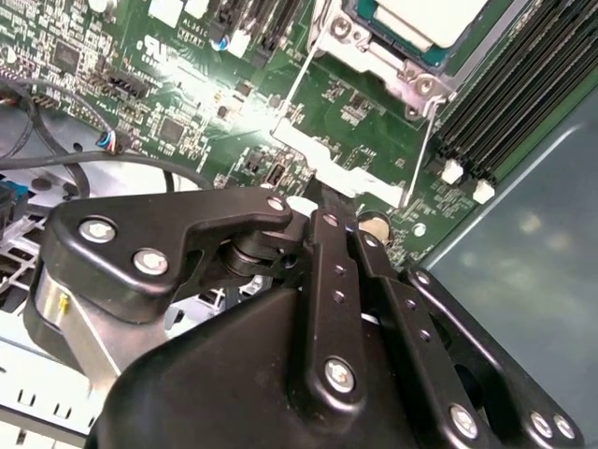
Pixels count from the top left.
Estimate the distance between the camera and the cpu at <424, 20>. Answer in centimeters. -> 15.2 cm
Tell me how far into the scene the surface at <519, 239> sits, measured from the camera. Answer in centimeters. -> 19.1 cm
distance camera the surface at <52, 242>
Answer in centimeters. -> 6.6 cm
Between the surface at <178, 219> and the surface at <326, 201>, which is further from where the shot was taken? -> The surface at <326, 201>
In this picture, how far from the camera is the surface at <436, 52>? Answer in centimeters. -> 16.0 cm
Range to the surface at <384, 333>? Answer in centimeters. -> 8.9 cm
